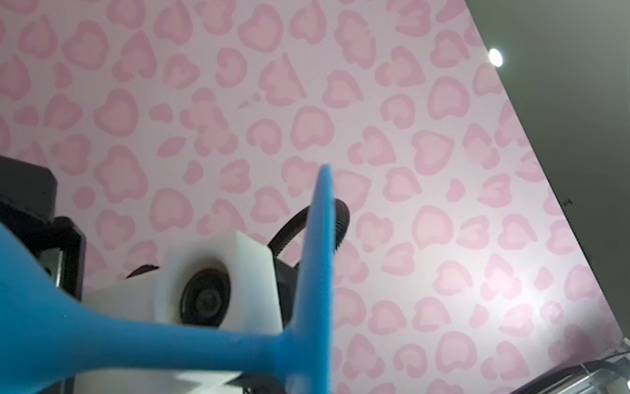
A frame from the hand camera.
Q1. The point at 397,363 — depth? Tell me briefly.
A1. The camera is separated from the point at 397,363 by 87.2 centimeters.

Q2. In this picture, how far from the camera is the point at 511,215? Tell me briefly.
A2. In this image, the depth of the point at 511,215 is roughly 85.0 centimeters.

Q3. Compute the norm of the vector from the point at 613,343 to the point at 511,215. Tell me briefly.
A3. Between the point at 613,343 and the point at 511,215, the distance is 26.8 centimeters.

Q4. Is the point at 613,343 out past 56 centimeters from the camera?
A4. yes

